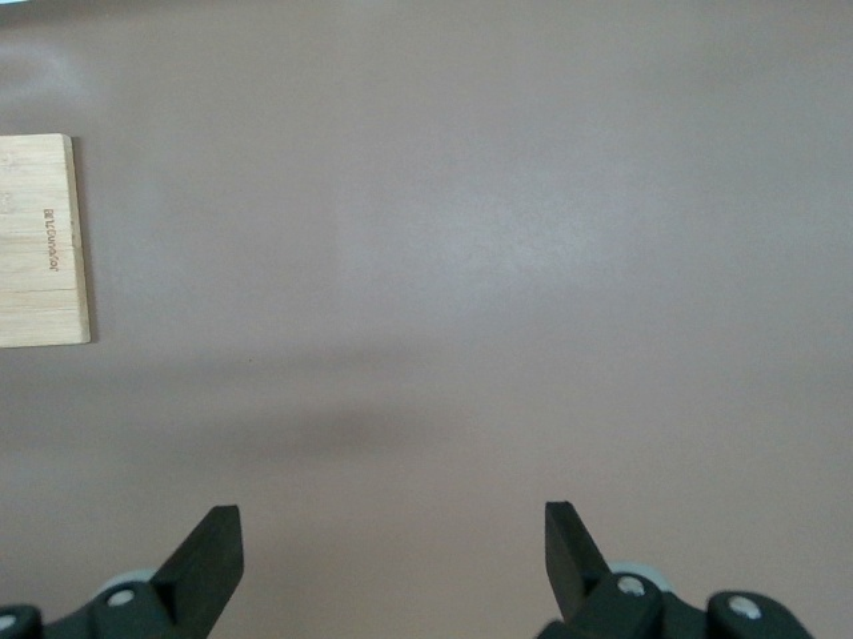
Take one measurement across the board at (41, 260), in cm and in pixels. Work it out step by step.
Actual size ≈ 23.5 cm
Edges: (37, 135), (45, 345)
Apparent size = sqrt((45 - 37)^2 + (345 - 135)^2) = 210 px
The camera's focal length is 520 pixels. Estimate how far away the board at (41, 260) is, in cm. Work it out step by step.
Distance from the camera = focal length * actual size / apparent size = 520 * 23.5 / 210 = 58.2 cm
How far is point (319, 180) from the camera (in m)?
0.59
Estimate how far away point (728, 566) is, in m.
0.62
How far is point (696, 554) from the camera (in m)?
0.62
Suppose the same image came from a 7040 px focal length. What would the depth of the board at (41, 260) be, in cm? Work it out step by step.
Distance from the camera = focal length * actual size / apparent size = 7040 * 23.5 / 210 = 787.8 cm
